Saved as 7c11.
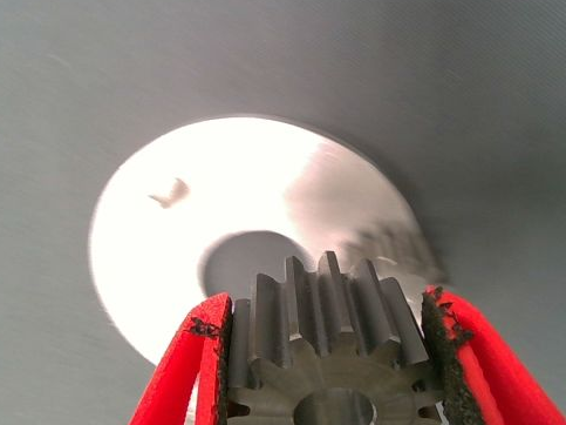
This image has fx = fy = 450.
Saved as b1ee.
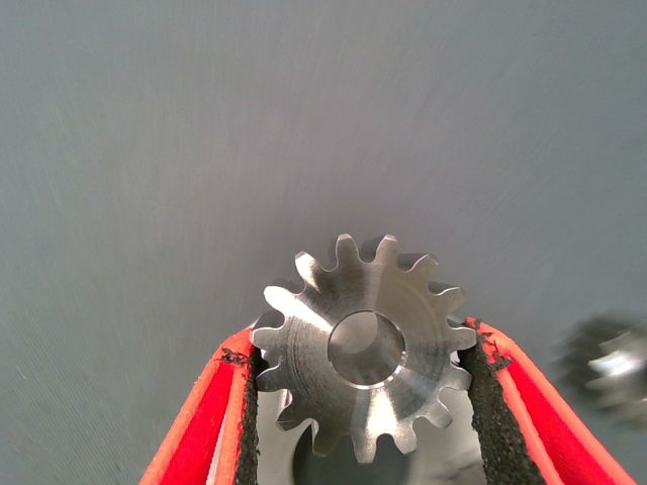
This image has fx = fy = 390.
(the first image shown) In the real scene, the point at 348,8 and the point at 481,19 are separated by 4.5 cm, point to point.
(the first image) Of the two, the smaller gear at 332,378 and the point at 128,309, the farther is the point at 128,309.
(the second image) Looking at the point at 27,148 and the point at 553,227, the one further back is the point at 553,227.
